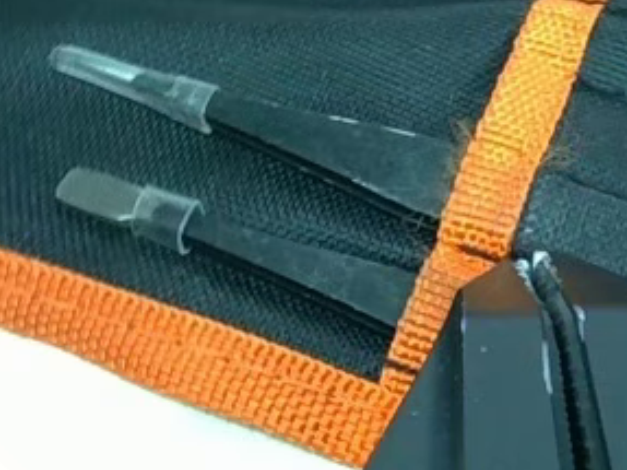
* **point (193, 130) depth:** 0.117 m
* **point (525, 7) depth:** 0.122 m
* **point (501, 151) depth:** 0.109 m
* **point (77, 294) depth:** 0.109 m
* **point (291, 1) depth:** 0.129 m
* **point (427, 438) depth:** 0.065 m
